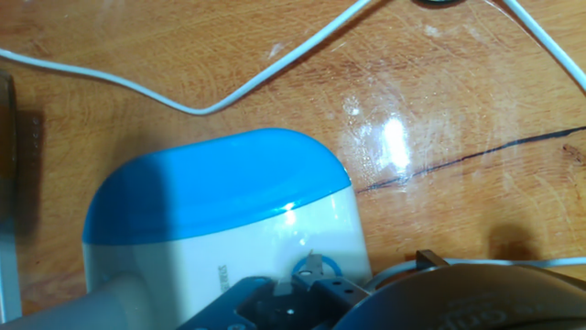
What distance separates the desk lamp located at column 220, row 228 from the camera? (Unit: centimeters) That's 22 cm.
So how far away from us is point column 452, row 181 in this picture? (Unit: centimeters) Maybe 24 cm.
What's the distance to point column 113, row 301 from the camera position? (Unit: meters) The depth is 0.20 m.
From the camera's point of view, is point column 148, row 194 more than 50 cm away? No
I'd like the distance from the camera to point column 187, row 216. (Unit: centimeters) Looks like 22 cm.
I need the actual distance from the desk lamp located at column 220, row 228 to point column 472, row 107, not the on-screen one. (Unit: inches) I'd say 6 in.
